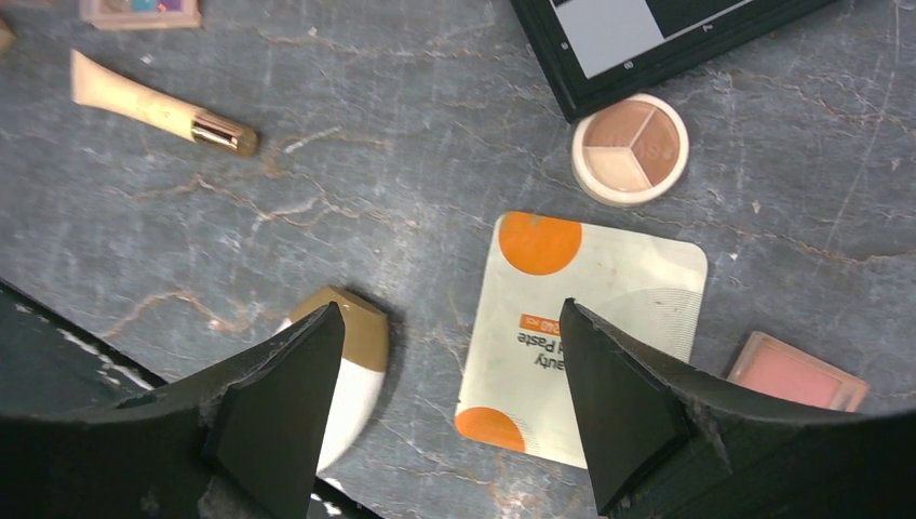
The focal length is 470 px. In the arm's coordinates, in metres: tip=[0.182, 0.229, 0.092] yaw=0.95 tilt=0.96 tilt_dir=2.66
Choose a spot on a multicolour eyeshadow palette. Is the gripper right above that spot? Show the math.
Multicolour eyeshadow palette: at (132, 21)
Where the gripper would land: (484, 305)
Gap right in the picture ≈ -0.206 m
Gap up in the picture ≈ 0.164 m
Picture right, in the arm's axes = (cos(yaw), sin(yaw)) = (cos(0.95), sin(0.95)) = (0.582, 0.813)
Picture up, in the arm's axes = (-sin(yaw), cos(yaw)) = (-0.813, 0.582)
Move = gap right · picture right + gap up · picture up = -0.206 · (0.582, 0.813) + 0.164 · (-0.813, 0.582) = (-0.253, -0.072) m
New position = tip + move = (0.182, 0.229) + (-0.253, -0.072) = (-0.071, 0.157) m
Length of the move = √((-0.253)² + (-0.072)²) = 0.263 m
Lined up (within 0.02 m)? 0.263 ≥ 0.02, so no
